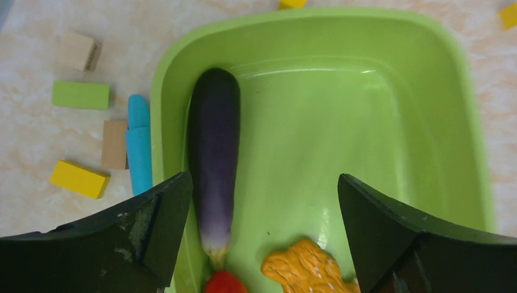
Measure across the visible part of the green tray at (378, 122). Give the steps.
Actual size ≈ 28.1 cm
Edge pixels: (153, 175), (478, 113)
Size in the image = √((478 - 153)² + (175 - 113)²) = 331 px
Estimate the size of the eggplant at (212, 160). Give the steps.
Actual size ≈ 18.9 cm
Edge pixels: (210, 259), (214, 68)
Size in the image = √((214 - 210)² + (259 - 68)²) = 191 px
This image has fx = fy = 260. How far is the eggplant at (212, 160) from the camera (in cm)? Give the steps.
Depth = focal length × actual size / size in the image = 260 × 18.9 / 191 = 25.7 cm
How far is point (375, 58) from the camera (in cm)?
28.2
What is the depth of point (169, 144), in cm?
22.0
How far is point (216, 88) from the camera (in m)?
0.248
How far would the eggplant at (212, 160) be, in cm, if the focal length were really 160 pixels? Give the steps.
Depth = focal length × actual size / size in the image = 160 × 18.9 / 191 = 15.8 cm
